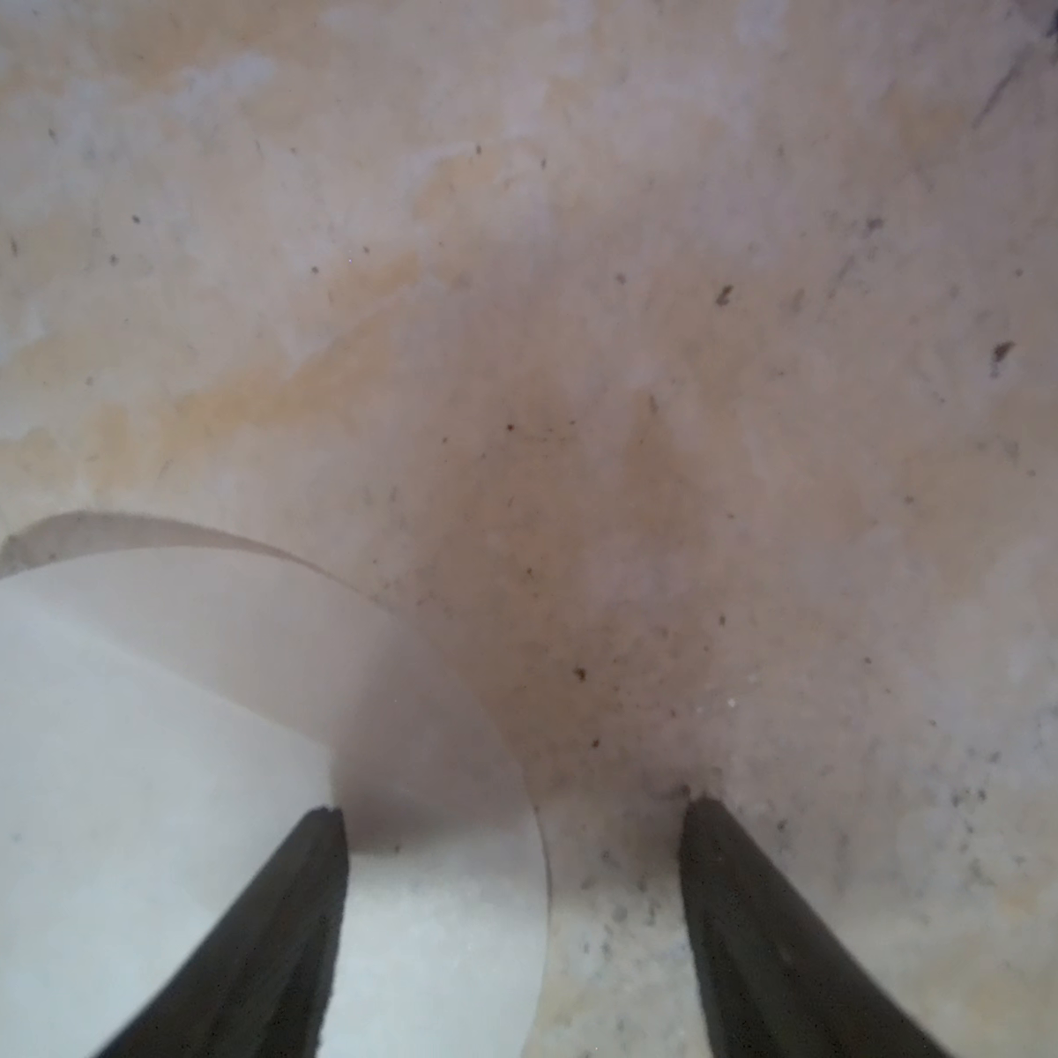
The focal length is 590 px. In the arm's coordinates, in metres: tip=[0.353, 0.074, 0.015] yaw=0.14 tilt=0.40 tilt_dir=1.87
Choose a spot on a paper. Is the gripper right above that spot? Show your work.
Paper: pixel (138, 703)
Spot straight below the gripper: (512, 831)
Error right in the image ≈ -0.066 m
Error up in the image ≈ 0.020 m
Image right, in the arm's axes = (cos(yaw), sin(yaw)) = (cos(0.14), sin(0.14)) = (0.990, 0.140)
Image up, in the arm's axes = (-sin(yaw), cos(yaw)) = (-0.140, 0.990)
Move = error right × image right + error up × image up = -0.066 × (0.990, 0.140) + 0.020 × (-0.140, 0.990) = (-0.068, 0.011) m
New position = tip + move = (0.353, 0.074) + (-0.068, 0.011) = (0.285, 0.085) m
Length of the move = √((-0.068)² + 0.011²) = 0.069 m
Lined up (within 0.02 m)? 0.069 ≥ 0.02, so no
